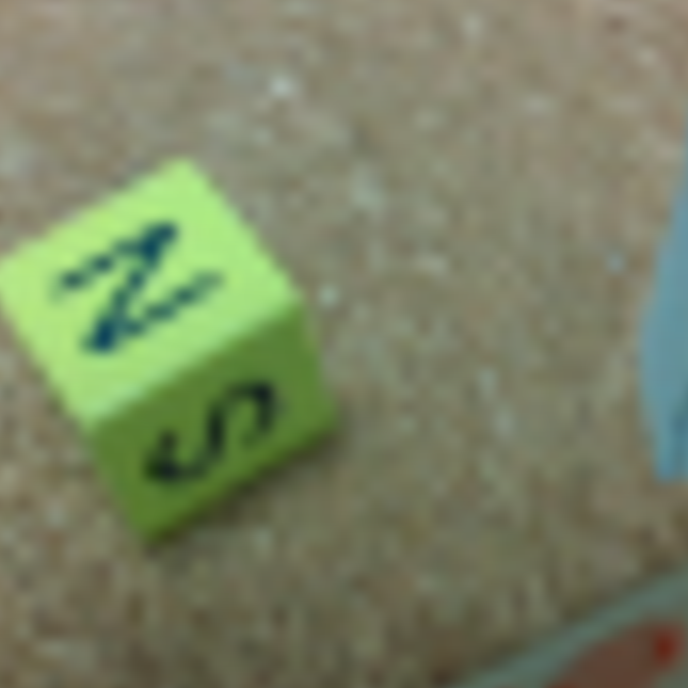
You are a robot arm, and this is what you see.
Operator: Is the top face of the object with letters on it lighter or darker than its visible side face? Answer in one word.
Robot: Lighter
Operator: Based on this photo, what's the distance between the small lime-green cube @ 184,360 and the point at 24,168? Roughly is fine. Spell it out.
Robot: Nine centimetres.
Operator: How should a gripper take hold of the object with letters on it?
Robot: Turn the jaws to line up with its edges, then grip it gently by two opposite flat sides.
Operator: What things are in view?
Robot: A green cube with dark letters on it, a speckled brown surface, part of a blue object at the right edge, and part of a greyish-green object with a red patch in the bottom right corner.
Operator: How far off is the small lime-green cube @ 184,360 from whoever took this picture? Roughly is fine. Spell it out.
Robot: Twenty-two centimetres.
